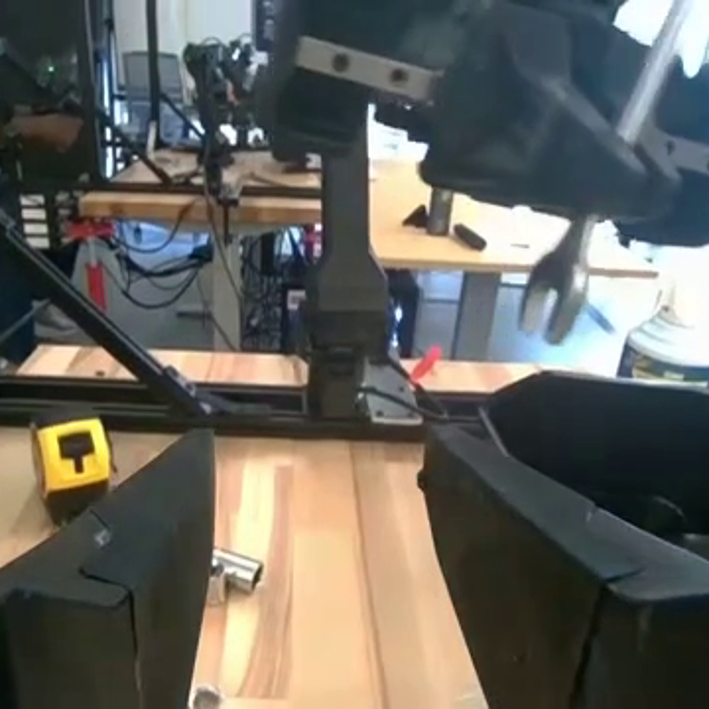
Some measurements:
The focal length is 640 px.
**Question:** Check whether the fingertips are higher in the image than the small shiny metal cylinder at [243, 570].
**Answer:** yes

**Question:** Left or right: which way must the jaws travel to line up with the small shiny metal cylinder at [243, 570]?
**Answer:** left

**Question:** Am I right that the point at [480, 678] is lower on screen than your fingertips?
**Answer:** yes

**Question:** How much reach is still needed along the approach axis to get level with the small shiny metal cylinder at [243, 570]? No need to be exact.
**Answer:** 27 cm

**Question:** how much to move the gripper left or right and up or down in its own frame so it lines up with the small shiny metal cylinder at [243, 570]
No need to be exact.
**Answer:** left 4 cm, then down 25 cm

